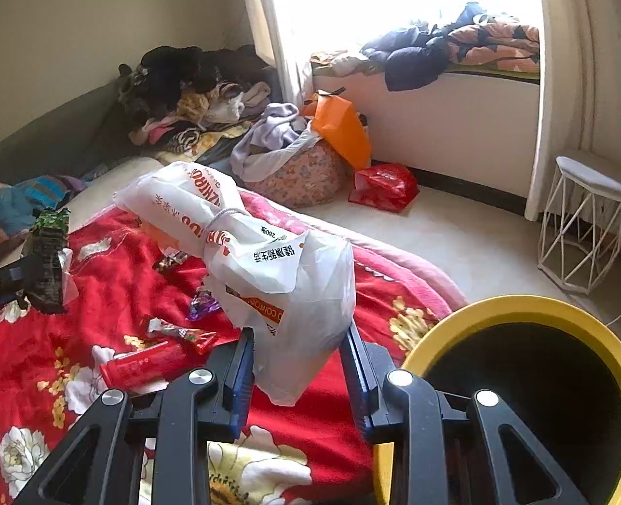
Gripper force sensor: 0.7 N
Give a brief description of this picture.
A gripper is by a white plastic bag over a bed with a floral cover and scattered wrappers, with a rimmed bin at the right and piles of clothes in the background.

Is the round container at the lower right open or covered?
It is open at the top, with no lid on it.

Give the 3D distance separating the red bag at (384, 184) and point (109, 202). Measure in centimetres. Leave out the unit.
124.1

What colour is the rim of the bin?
Yellow.

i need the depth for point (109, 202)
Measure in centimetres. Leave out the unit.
92.3

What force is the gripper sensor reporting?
The gripper force sensor reports 0.7 N.

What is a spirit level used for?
It is used to check whether a surface is perfectly horizontal or vertical.

